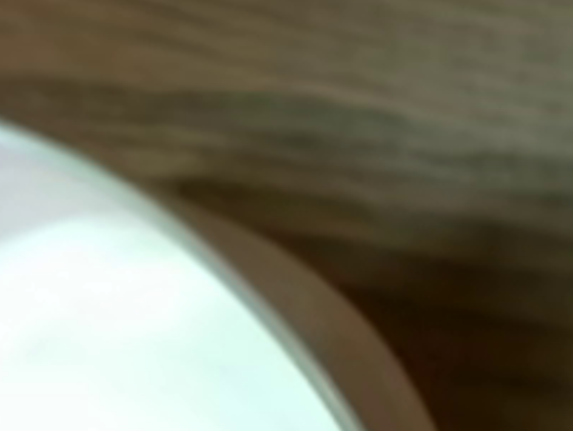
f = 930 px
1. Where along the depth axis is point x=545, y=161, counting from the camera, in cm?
17.9 cm.
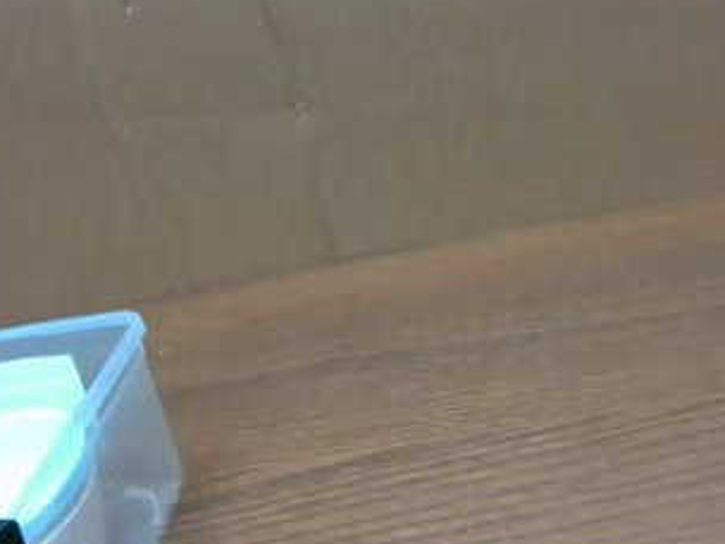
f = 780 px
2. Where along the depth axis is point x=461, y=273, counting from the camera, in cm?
57.5 cm.
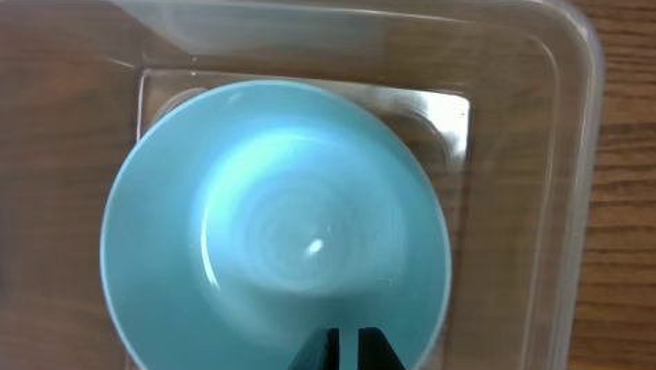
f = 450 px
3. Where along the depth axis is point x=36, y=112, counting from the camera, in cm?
23.3 cm.
